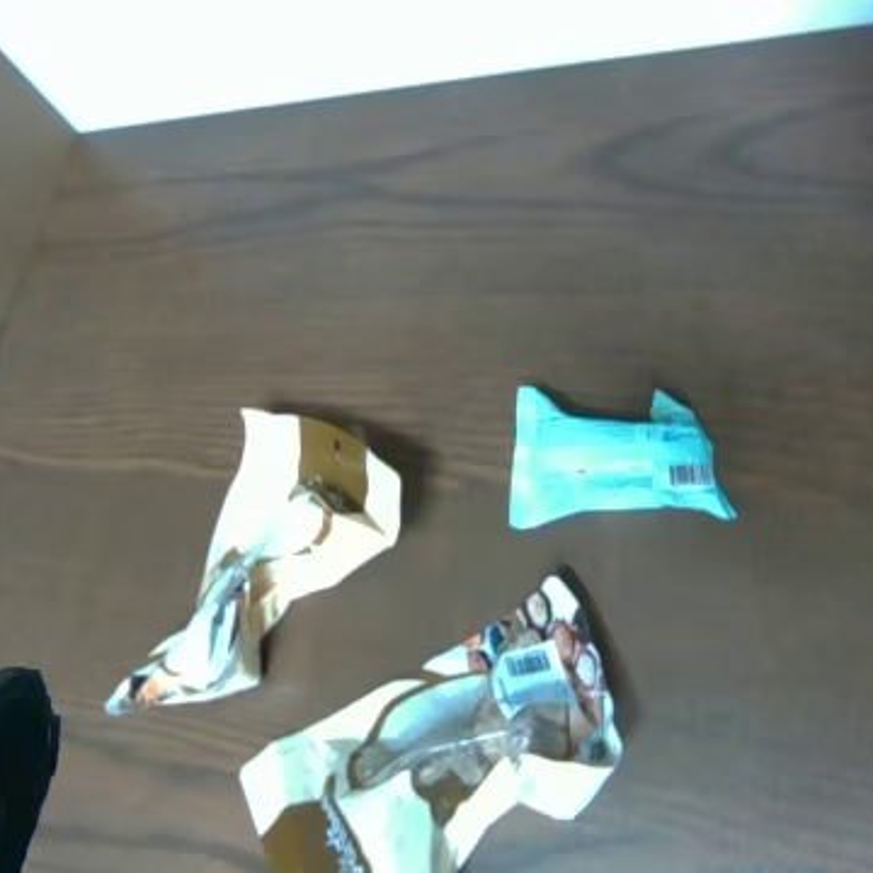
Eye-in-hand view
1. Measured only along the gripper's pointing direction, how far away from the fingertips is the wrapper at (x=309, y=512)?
Close to 33.6 centimeters.
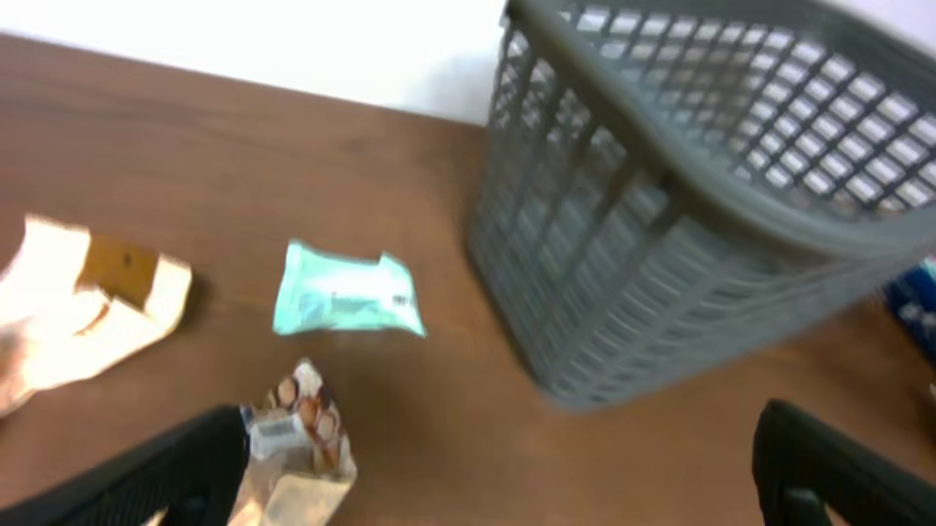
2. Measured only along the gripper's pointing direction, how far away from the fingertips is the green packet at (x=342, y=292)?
Close to 26.9 centimeters.
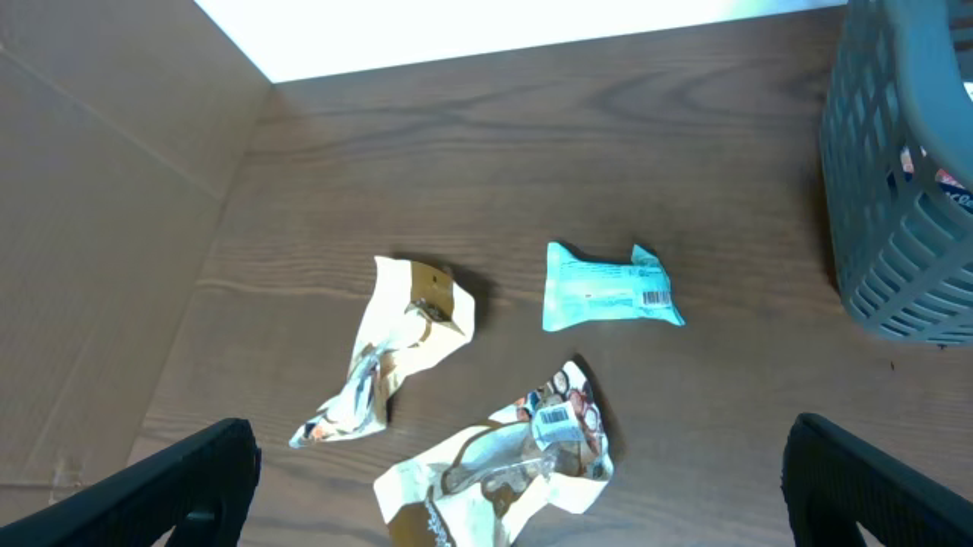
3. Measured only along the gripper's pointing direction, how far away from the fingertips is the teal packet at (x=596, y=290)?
Close to 32.0 centimeters.
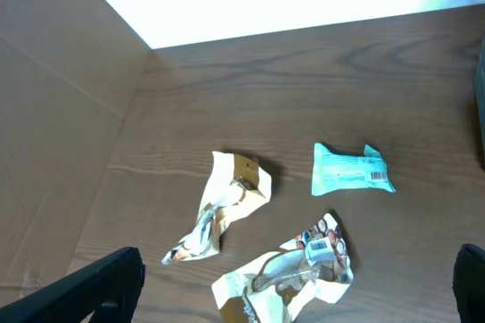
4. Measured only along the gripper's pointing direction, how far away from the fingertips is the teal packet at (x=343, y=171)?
Close to 32.0 centimeters.
